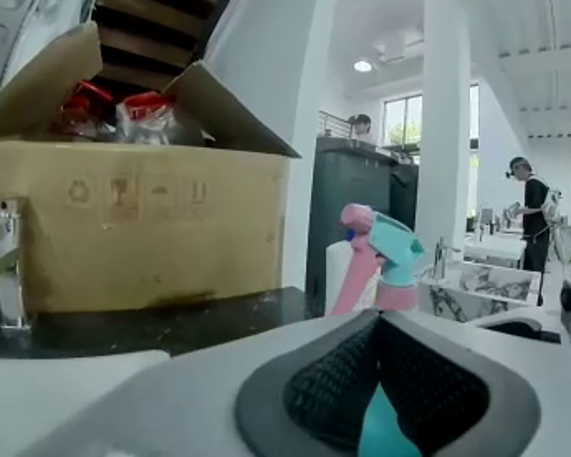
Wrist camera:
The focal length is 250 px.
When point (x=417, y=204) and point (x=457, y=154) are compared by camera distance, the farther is point (x=417, y=204).
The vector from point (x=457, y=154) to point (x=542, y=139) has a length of 4856 millimeters.
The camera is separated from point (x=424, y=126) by 1185 millimeters.
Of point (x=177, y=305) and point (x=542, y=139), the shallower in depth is point (x=177, y=305).
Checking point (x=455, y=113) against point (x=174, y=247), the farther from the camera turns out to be point (x=455, y=113).
